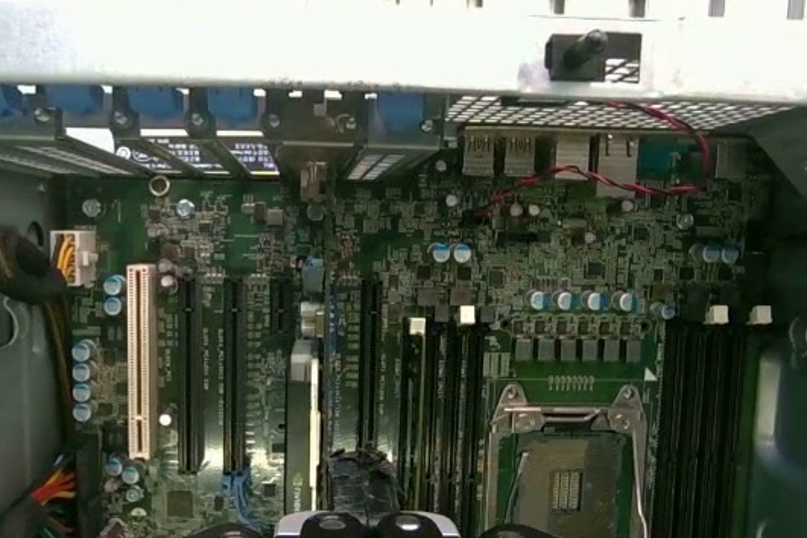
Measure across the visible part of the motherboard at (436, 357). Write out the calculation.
Physical size ≈ 27.3 cm
Opposite edges: (72, 354), (665, 359)
Apparent size = √((665 − 72)² + (359 − 354)²) = 593 px
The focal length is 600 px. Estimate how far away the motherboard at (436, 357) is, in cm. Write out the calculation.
Depth = focal length × physical size ÷ apparent size = 600 × 27.3 ÷ 593 = 27.6 cm
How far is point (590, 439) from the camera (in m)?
0.281
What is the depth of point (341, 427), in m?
0.278
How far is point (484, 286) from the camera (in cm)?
27.5
